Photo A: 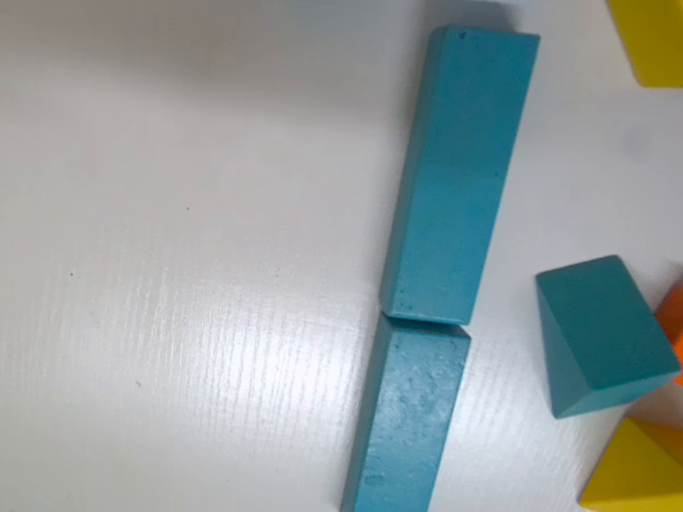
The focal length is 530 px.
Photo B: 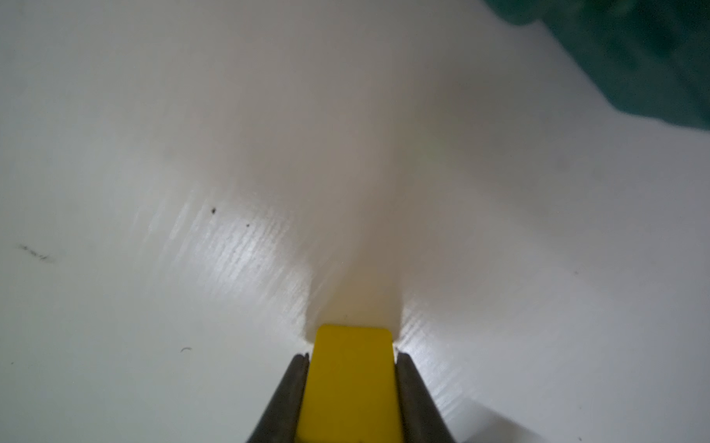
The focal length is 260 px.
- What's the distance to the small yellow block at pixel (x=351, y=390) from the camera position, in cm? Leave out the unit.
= 7.7
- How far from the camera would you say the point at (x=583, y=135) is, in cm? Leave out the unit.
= 7.6
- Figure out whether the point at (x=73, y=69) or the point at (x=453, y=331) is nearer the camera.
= point at (x=73, y=69)
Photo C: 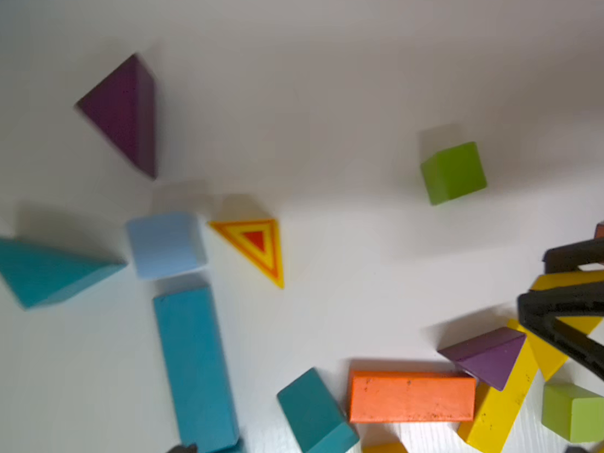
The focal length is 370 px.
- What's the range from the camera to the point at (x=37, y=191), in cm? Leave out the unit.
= 24.4
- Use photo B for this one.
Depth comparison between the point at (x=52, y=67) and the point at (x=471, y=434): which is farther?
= point at (x=471, y=434)
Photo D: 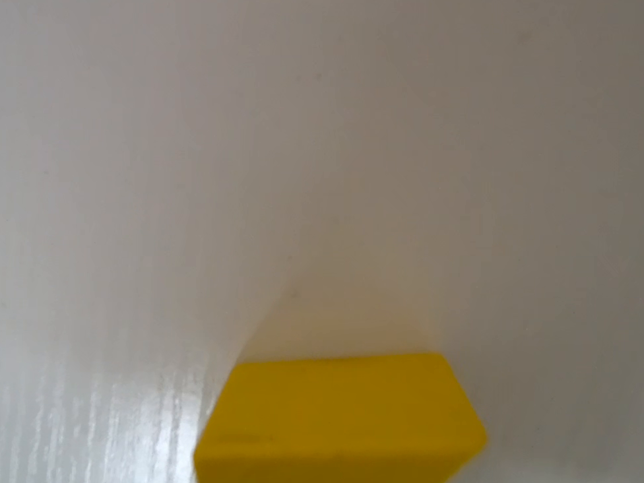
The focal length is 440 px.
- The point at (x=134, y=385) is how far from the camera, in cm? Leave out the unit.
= 9.2
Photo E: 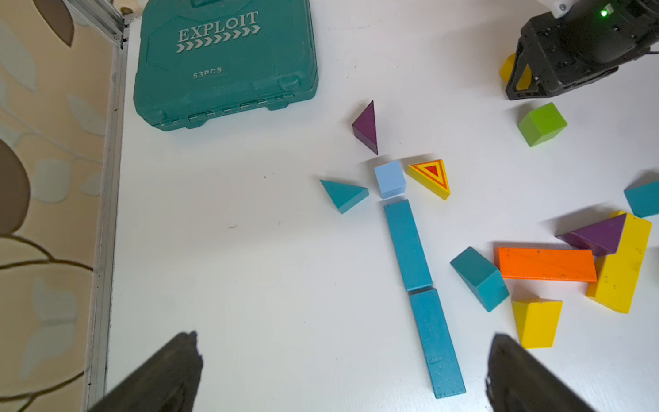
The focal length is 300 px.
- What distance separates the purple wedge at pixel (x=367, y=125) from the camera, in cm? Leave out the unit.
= 34.9
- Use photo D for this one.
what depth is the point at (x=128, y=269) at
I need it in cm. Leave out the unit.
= 8.8
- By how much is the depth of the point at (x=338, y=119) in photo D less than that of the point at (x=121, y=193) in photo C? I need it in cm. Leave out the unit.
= 15.9
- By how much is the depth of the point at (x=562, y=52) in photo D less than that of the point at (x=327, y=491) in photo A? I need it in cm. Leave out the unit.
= 14.1
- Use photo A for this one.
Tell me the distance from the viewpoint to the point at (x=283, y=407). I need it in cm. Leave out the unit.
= 21.4
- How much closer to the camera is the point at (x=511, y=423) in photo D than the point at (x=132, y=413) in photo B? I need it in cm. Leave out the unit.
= 2.5
